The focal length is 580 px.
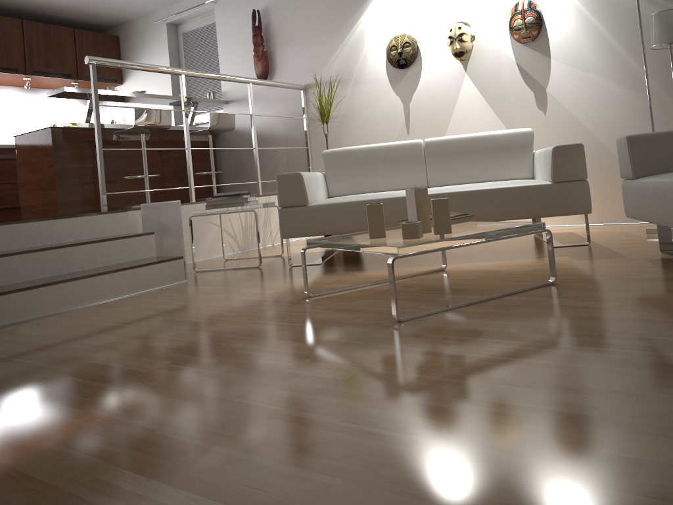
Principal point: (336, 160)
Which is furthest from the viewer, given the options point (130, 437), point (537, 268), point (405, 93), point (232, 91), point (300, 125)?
point (232, 91)

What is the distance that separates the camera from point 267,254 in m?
4.43

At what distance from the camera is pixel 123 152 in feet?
17.8

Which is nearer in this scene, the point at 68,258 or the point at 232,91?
the point at 68,258

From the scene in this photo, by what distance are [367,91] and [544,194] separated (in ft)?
8.02

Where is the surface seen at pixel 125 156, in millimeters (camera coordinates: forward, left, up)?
(5445, 1999, 40)

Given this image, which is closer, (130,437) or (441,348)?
(130,437)

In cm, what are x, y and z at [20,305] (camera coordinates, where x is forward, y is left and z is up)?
(261, 143, -66)

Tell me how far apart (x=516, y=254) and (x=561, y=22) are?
2.05 metres

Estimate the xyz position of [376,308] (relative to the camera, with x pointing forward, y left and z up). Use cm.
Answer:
(218, -15, -56)

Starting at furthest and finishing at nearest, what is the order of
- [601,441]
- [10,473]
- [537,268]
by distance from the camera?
[537,268]
[10,473]
[601,441]

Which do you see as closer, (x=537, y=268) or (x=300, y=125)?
(x=537, y=268)

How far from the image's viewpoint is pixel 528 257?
304 centimetres

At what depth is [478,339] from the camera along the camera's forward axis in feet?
5.40

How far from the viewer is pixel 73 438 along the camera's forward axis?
4.01 feet

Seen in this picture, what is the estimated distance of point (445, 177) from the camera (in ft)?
12.7

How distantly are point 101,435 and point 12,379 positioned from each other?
0.67 metres

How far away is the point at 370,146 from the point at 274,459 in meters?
3.11

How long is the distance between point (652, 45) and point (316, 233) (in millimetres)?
2284

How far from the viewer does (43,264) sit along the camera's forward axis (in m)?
2.95

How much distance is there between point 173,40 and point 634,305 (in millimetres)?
6251

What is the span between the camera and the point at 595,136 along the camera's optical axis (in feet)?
13.7

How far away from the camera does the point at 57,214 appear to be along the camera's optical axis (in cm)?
486
